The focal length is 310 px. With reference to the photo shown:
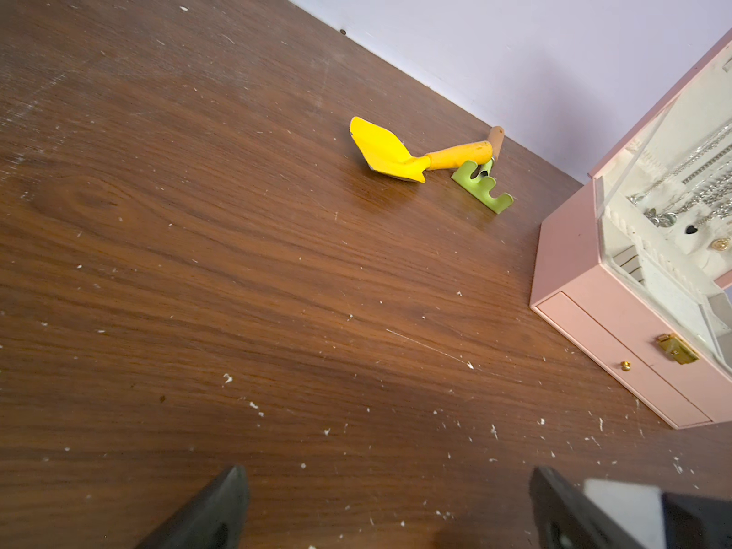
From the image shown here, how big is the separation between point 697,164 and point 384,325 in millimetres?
433

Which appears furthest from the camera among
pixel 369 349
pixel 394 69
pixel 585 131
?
pixel 585 131

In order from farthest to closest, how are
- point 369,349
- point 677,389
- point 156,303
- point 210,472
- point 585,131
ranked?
point 585,131, point 677,389, point 369,349, point 156,303, point 210,472

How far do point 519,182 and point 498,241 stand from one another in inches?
5.92

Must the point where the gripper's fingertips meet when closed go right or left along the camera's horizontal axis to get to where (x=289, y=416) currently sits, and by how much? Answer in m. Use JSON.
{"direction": "left", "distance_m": 0.048}

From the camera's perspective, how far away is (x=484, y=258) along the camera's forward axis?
0.31 meters

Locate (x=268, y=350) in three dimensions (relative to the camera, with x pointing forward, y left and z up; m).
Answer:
(0.183, 0.057, -0.043)

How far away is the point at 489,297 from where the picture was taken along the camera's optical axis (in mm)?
286

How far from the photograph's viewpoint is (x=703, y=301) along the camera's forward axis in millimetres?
329

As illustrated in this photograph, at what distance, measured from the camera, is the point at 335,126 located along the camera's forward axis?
32.4 cm

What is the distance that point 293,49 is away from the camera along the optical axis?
367 mm

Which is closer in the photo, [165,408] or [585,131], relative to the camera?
[165,408]

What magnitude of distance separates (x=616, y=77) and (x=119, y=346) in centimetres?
69.6

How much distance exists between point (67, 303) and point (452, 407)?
226 mm

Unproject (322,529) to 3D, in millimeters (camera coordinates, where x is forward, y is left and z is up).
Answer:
(149, 21, -119)

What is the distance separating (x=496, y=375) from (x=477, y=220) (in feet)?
0.55

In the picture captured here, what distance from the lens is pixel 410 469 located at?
0.586 feet

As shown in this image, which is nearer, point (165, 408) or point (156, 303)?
point (165, 408)

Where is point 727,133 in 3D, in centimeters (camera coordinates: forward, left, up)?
(32.5, -40.2, 14.8)

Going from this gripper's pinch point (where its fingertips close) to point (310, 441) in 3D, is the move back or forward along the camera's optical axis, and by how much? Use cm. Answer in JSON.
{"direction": "forward", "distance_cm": 7.5}

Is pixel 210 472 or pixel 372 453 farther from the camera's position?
pixel 372 453

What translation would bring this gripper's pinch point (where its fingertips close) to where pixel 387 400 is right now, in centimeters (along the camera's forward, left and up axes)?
(10.3, -0.8, -2.1)

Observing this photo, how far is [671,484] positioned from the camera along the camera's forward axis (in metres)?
0.26

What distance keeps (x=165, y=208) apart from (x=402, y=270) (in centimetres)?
17.0

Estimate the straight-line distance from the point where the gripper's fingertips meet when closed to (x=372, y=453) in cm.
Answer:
9.3

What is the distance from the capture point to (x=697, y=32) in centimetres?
43.0

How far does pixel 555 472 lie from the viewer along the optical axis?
0.08m
